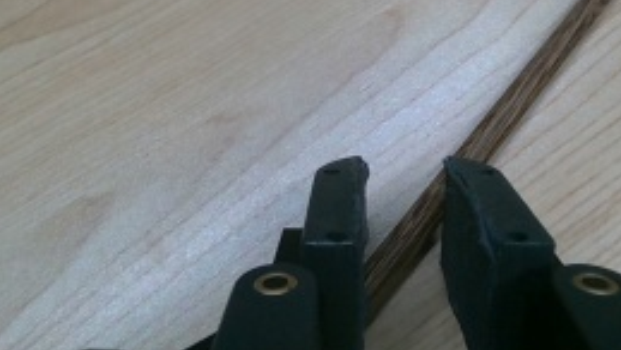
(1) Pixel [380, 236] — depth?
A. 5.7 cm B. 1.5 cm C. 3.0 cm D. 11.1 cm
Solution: D
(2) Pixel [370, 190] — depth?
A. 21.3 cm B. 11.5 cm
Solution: B
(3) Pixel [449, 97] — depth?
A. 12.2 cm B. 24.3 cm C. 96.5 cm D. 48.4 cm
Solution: A
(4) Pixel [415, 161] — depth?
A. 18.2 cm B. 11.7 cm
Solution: B
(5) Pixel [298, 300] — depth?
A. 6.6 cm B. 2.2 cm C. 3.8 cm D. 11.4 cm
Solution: A
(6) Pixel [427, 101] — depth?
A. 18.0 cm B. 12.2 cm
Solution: B
